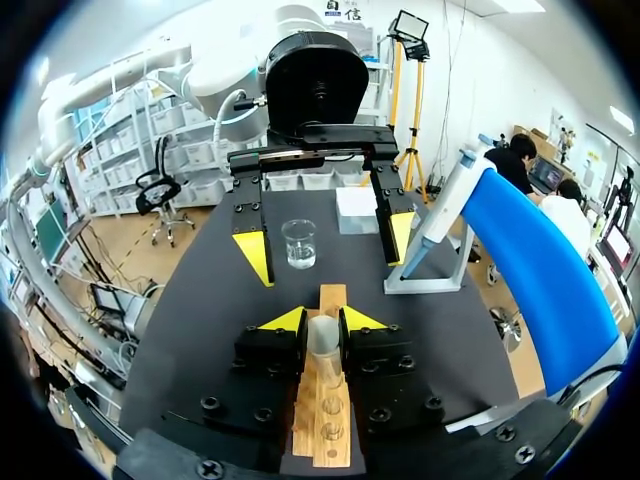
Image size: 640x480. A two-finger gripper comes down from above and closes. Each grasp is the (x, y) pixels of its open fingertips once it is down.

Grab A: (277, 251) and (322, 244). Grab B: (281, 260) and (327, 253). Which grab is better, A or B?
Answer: A

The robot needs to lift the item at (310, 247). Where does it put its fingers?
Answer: [[279, 245], [321, 240]]

